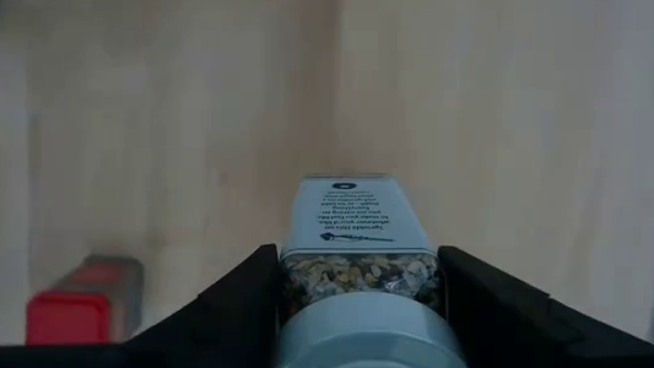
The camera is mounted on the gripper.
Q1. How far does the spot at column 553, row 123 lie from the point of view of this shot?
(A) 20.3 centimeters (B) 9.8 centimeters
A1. (A) 20.3 centimeters

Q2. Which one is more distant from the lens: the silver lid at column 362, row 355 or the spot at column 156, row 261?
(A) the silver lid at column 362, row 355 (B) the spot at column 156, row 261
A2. (B) the spot at column 156, row 261

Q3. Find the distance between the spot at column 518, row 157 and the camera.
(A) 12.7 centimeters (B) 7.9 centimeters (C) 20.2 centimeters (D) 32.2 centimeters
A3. (C) 20.2 centimeters

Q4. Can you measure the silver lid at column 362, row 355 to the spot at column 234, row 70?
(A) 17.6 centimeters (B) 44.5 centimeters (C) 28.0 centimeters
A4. (C) 28.0 centimeters

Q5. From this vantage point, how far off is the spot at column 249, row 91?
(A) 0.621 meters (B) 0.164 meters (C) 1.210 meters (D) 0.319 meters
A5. (D) 0.319 meters

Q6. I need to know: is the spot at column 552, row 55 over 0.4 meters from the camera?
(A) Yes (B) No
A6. (B) No

